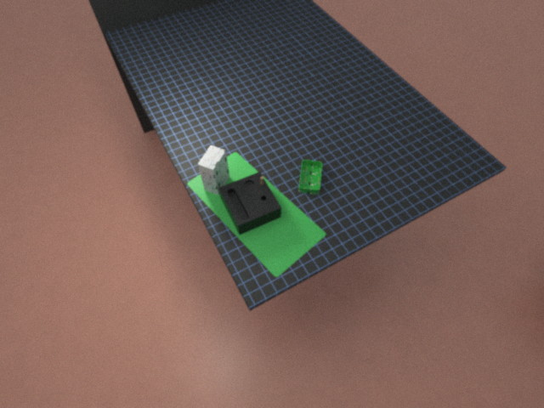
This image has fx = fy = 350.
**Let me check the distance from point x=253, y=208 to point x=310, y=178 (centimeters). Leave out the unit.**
27.5

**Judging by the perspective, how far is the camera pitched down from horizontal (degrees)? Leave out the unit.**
57

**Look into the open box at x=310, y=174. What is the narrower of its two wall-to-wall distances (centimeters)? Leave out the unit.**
7.1

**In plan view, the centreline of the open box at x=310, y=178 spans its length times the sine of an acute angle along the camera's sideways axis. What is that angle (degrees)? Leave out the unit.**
8

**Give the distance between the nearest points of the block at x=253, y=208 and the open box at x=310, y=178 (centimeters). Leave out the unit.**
10.9

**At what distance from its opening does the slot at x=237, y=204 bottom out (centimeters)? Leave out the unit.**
2.1

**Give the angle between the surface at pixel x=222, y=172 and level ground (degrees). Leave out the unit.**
90

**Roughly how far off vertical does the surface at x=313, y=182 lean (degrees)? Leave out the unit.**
90

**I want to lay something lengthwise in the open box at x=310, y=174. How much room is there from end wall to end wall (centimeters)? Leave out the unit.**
12.8

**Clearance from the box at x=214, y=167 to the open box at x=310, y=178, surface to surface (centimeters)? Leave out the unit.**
25.7

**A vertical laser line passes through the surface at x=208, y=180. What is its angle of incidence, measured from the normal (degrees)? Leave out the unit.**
90

